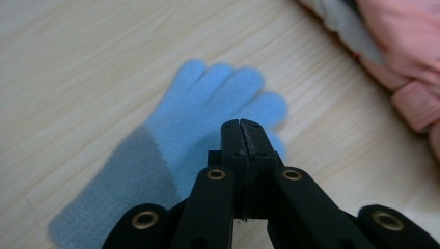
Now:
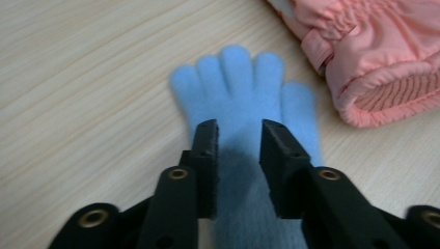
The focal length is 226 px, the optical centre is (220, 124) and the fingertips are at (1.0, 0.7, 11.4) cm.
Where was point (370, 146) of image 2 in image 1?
out of view
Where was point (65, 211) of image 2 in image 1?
out of view
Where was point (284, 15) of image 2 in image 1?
[365, 58]
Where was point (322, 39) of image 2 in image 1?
[430, 96]
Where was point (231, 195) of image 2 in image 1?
out of view
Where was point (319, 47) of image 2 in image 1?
[424, 104]
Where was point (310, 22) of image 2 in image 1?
[412, 73]
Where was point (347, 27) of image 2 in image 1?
out of view
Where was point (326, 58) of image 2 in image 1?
[436, 119]
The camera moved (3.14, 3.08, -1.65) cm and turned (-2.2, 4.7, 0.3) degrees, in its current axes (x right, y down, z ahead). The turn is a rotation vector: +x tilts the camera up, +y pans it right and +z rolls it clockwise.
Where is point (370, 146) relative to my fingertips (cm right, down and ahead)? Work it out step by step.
Match in image 1: out of view, so can't triangulate
Depth ~ 13.5 cm
Right of the camera = (x - centre x) * depth / focal length = (370 - 220) * 13.5 / 226 = 9.0 cm
Down from the camera = (y - centre y) * depth / focal length = (146 - 124) * 13.5 / 226 = 1.3 cm
Offset = (right, down, depth) - fingertips = (9.0, 1.3, 13.5) - (1.0, 0.7, 11.4) = (8.0, 0.6, 2.1) cm
If I closed now, would that point be between the fingertips? no
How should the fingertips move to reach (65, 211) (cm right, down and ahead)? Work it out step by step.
Match in image 1: out of view, so can't triangulate
Depth ~ 11.9 cm
Right of the camera = (x - centre x) * depth / focal length = (65 - 220) * 11.9 / 226 = -8.2 cm
Down from the camera = (y - centre y) * depth / focal length = (211 - 124) * 11.9 / 226 = 4.6 cm
Offset = (right, down, depth) - fingertips = (-8.2, 4.6, 11.9) - (1.0, 0.7, 11.4) = (-9.2, 3.9, 0.5) cm
If I closed now, would that point be between the fingertips? no
